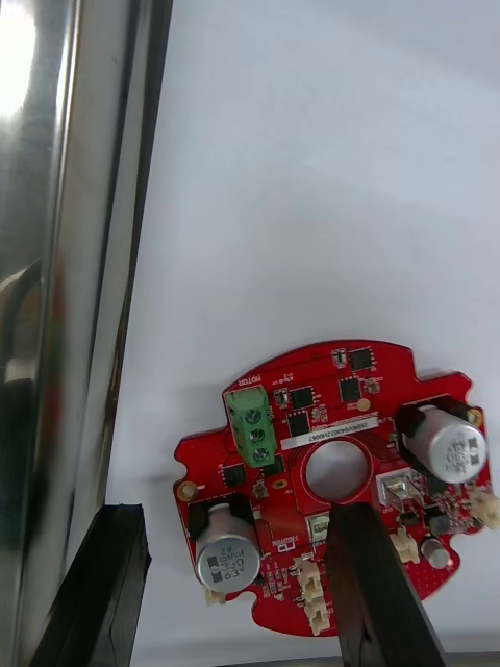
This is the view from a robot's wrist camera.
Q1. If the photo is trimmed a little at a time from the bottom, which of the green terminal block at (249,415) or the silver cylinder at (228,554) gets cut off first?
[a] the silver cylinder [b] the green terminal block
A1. a

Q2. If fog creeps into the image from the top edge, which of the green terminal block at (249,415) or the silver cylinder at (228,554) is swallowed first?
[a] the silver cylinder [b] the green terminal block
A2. b

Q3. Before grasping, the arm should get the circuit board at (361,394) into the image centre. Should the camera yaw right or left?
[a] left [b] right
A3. b

